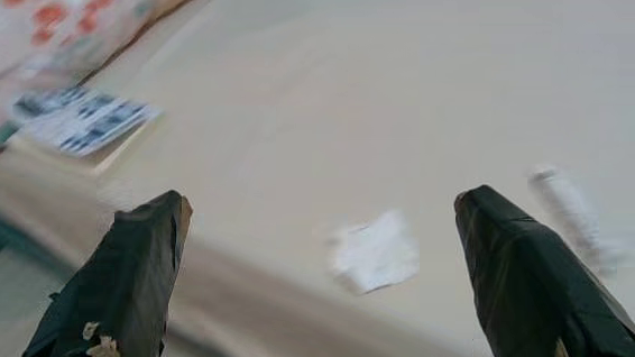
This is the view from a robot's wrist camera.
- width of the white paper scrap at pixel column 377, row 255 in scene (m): 0.092
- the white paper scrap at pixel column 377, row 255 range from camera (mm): 471
